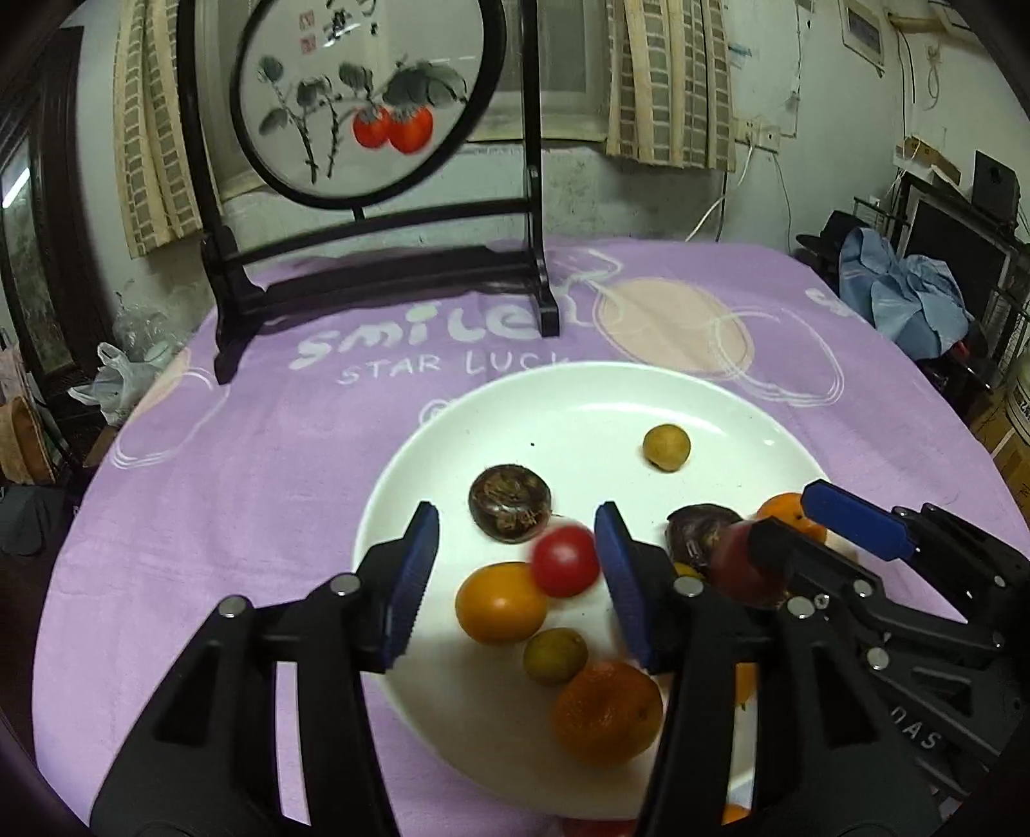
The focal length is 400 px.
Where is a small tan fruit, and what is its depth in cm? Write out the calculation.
Location: (667, 446)
Endpoints: (649, 464), (684, 430)
Apparent size = sqrt((684 - 649)**2 + (464 - 430)**2) = 49 px
Actual size ~ 2.9 cm
Depth = focal length * actual size / apparent size = 400 * 2.9 / 49 = 23.7 cm
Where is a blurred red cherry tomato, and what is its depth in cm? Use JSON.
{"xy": [565, 561], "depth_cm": 14.6}
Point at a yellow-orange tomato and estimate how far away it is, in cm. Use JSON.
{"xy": [501, 602], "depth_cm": 13.9}
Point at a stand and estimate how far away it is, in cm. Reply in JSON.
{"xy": [361, 271], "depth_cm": 37.0}
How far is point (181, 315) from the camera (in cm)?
87.9
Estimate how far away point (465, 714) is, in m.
0.124
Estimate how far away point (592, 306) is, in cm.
38.0
